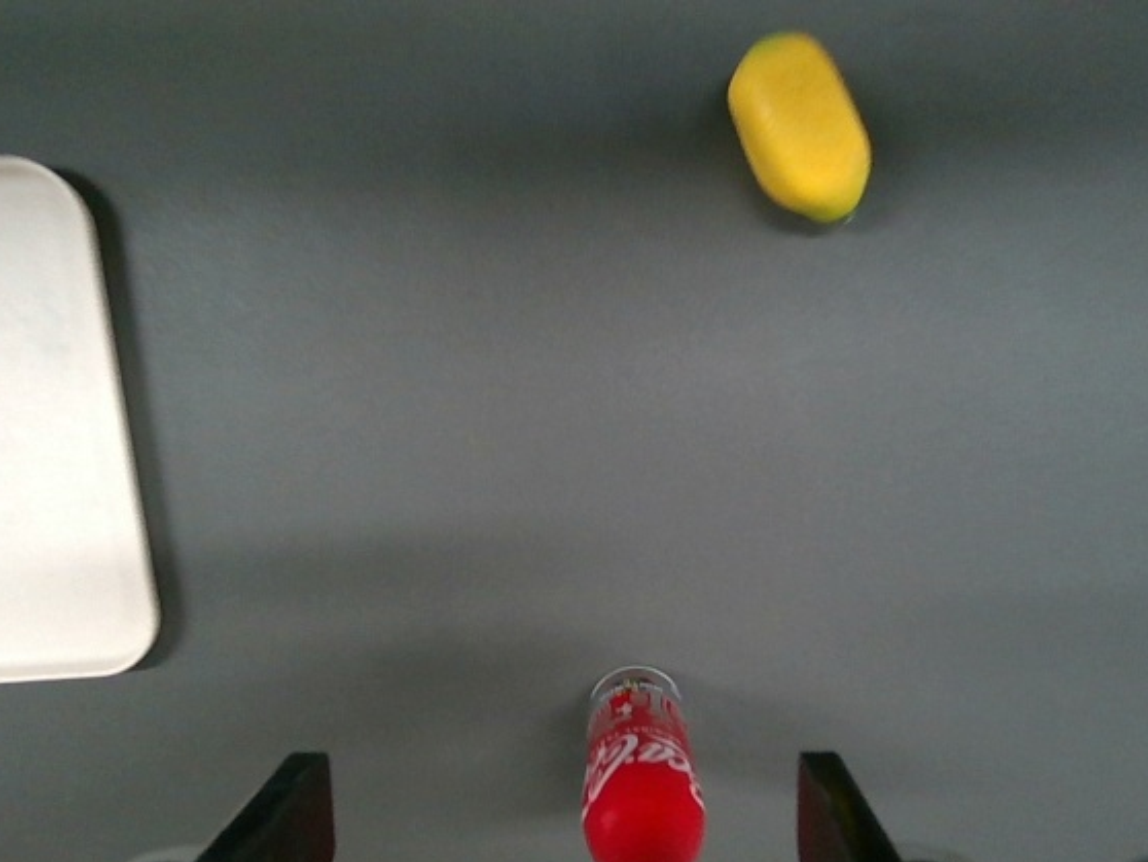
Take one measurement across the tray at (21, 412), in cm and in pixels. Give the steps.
True span ~ 27.0 cm
Edges: (49, 169), (49, 679)
Span in the image = 679 - 169 = 510 px
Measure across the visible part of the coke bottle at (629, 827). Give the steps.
True span ~ 4.9 cm
Edges: (583, 827), (706, 827)
Span in the image = 706 - 583 = 123 px
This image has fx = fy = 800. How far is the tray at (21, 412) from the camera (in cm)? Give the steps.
Distance = focal length * true span / span in the image = 800 * 27.0 / 510 = 42.4 cm
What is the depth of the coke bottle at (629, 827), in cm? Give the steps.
Distance = focal length * true span / span in the image = 800 * 4.9 / 123 = 31.9 cm
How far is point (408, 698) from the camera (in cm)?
43.9
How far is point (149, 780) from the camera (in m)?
0.45
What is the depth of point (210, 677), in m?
0.44
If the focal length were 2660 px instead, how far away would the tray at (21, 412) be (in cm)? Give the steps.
Distance = focal length * true span / span in the image = 2660 * 27.0 / 510 = 140.8 cm
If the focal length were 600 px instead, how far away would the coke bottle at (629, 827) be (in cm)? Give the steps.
Distance = focal length * true span / span in the image = 600 * 4.9 / 123 = 23.9 cm
